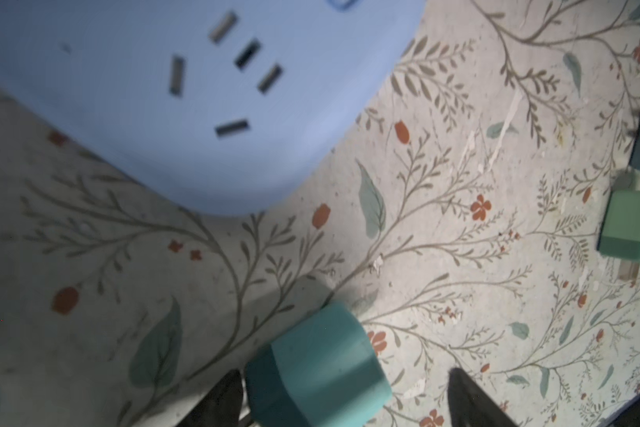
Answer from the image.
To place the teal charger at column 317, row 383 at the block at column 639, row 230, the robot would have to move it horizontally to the right in the image.
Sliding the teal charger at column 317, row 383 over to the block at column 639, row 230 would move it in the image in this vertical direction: up.
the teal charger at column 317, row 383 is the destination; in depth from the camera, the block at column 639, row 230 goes closer
